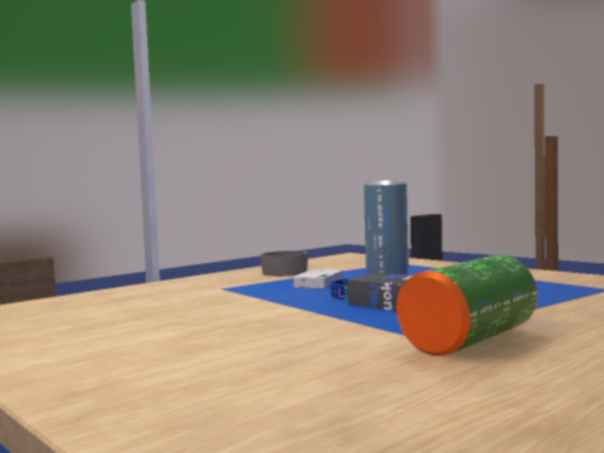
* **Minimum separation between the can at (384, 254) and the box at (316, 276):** 5 cm
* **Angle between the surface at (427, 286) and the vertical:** 0°
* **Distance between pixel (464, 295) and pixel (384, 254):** 29 cm
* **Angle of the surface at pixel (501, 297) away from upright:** 14°
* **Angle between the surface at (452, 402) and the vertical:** 90°
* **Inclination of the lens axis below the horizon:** 4°
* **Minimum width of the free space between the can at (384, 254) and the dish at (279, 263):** 15 cm
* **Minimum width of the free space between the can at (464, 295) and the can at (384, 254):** 18 cm
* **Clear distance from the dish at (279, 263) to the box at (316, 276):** 5 cm
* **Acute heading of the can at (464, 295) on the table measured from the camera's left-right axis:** 45°
